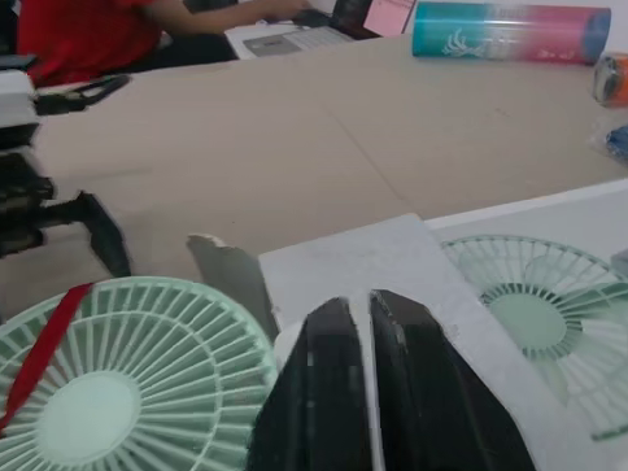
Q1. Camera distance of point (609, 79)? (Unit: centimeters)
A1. 52.9cm, roughly.

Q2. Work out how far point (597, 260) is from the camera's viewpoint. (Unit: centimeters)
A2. It's about 23.3cm away.

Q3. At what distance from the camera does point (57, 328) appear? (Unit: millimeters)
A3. Its depth is about 213mm.

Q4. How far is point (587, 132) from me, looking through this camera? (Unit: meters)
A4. Approximately 0.494m.

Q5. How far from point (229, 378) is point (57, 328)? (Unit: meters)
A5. That's roughly 0.081m.

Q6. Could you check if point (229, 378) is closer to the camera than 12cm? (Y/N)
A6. N.

